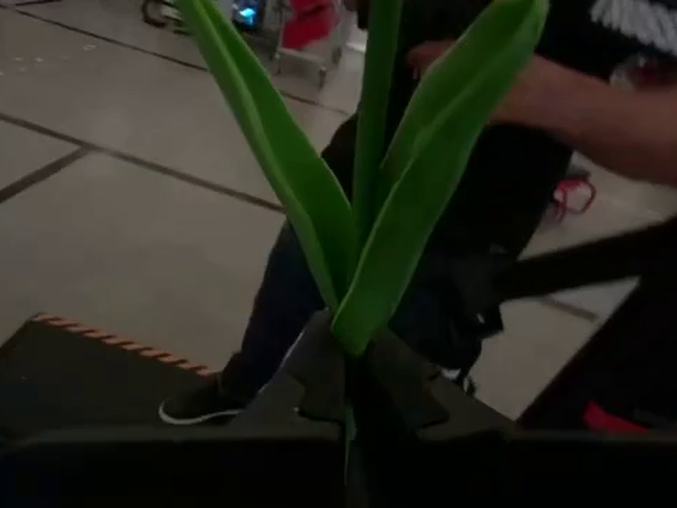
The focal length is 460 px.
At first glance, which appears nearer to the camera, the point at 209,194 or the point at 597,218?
the point at 209,194

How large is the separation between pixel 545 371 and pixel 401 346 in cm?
195.8

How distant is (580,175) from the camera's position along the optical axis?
284.5 centimetres

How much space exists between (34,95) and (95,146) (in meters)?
0.70

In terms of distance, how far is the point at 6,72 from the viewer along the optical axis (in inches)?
108.02

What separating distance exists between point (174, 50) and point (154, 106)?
1.26 m

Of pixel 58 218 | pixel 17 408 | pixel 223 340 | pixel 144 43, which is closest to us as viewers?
pixel 17 408

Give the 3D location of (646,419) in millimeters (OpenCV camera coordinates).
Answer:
(112, 60, 171)

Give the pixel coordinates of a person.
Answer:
[648, 127]

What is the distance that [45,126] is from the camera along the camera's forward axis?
2.38 metres

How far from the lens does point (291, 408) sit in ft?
0.20

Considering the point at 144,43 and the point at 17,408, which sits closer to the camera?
the point at 17,408

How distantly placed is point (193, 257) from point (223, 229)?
0.828 ft

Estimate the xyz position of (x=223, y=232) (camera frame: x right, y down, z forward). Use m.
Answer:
(-0.529, -0.100, 2.066)

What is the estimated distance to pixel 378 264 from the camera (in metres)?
0.09

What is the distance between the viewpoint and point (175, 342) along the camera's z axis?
1519mm

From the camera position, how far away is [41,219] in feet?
5.92

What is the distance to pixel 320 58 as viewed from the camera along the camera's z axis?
153.10 inches
